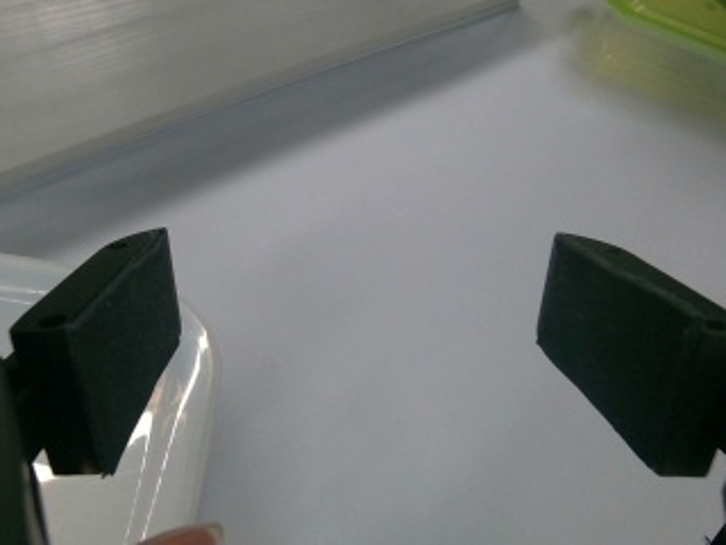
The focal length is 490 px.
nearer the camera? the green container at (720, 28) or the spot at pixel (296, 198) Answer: That would be the spot at pixel (296, 198).
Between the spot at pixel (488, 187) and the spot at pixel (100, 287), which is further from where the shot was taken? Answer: My answer is the spot at pixel (488, 187).
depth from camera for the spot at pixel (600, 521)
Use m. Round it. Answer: Depth: 0.22 m.
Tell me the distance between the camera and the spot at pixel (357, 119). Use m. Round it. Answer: About 0.29 m.
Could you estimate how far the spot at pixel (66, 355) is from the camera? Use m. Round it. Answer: Looks like 0.07 m.
